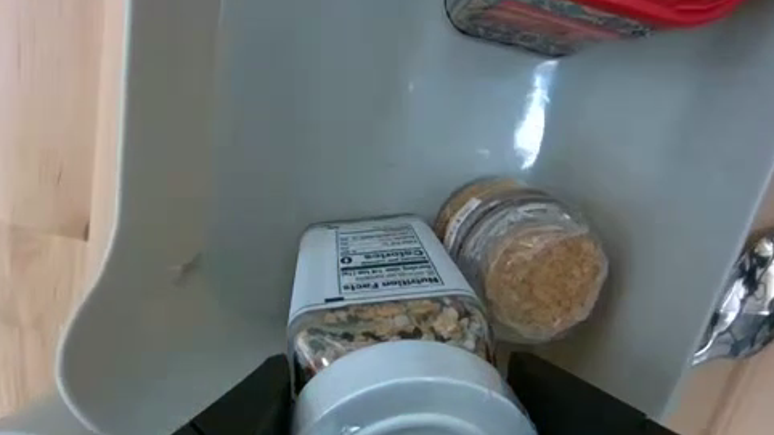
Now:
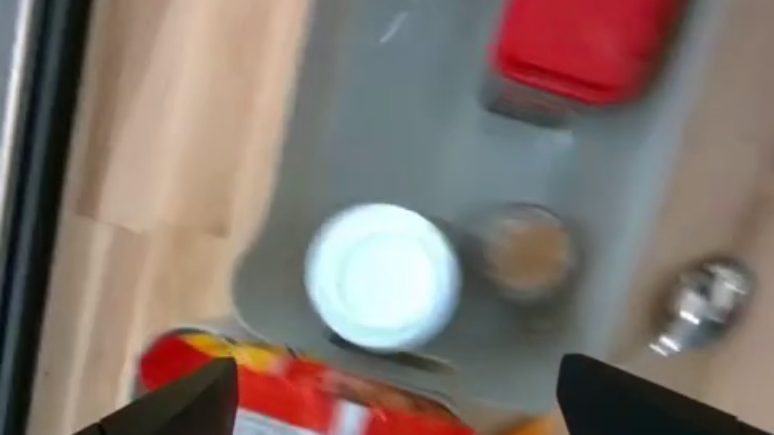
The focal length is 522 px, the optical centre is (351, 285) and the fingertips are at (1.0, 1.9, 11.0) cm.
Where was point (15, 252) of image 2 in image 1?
out of view
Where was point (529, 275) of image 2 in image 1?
[547, 314]
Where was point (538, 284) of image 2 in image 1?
[560, 324]
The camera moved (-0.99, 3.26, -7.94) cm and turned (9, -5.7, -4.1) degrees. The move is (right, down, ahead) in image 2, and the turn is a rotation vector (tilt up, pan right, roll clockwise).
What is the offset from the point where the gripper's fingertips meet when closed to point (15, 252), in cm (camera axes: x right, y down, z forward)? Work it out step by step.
Match in image 1: out of view, so can't triangulate
Estimated depth ~ 27.8 cm
Right of the camera ~ -18.1 cm
Down from the camera ~ -1.8 cm
From the fingertips = (right, down, depth) - fingertips = (-18.1, -1.8, 27.8) - (1.0, 1.9, 11.0) = (-19.1, -3.7, 16.8) cm
Between the fingers? no
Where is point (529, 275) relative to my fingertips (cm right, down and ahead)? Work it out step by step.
Match in image 1: (547, 314)
Lens distortion: small
Corrected for the turn = (547, 314) rotated by (-9, 5.7, 4.1) degrees = (609, 418)
Disparity in y = 418 - 275 = 143 px
Pixels from centre = 418 - 285 = 133 px
Depth = (focal length * move down - pixels from centre * move ahead) / disparity = (522 * 3.26 - 133 * (-7.94)) / 143 = (1701.72 - (-1056.02)) / 143 = 2757.74 / 143 = 19.3 cm
Right of the camera = (x - centre x) * depth / focal length = (529 - 351) * 19.3 / 522 = 6.6 cm
Down from the camera = (y - centre y) * depth / focal length = (275 - 285) * 19.3 / 522 = -0.4 cm
From the fingertips = (right, down, depth) - fingertips = (6.6, -0.4, 19.3) - (1.0, 1.9, 11.0) = (5.6, -2.3, 8.3) cm
Between the fingers? no
